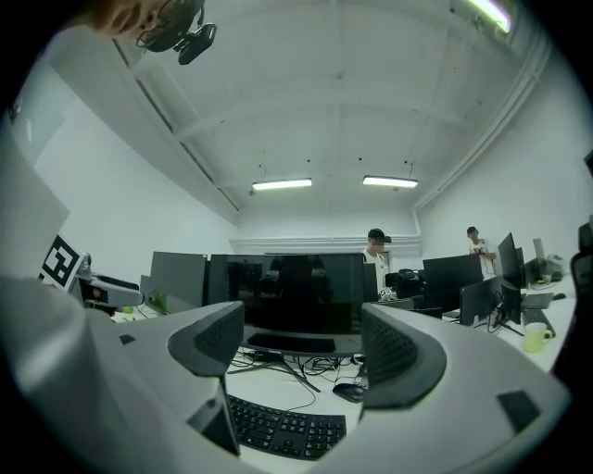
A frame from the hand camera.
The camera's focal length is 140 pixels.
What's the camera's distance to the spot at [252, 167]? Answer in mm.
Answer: About 2950 millimetres from the camera.
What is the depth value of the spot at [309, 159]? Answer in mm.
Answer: I'd estimate 2764 millimetres.
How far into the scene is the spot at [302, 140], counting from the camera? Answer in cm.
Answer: About 234.4 centimetres from the camera.
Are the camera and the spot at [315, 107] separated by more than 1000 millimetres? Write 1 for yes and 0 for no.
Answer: 1
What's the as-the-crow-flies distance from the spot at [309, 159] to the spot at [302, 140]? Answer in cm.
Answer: Just about 48.8 centimetres.
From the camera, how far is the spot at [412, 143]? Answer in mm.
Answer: The camera is 2016 millimetres from the spot at [412, 143].
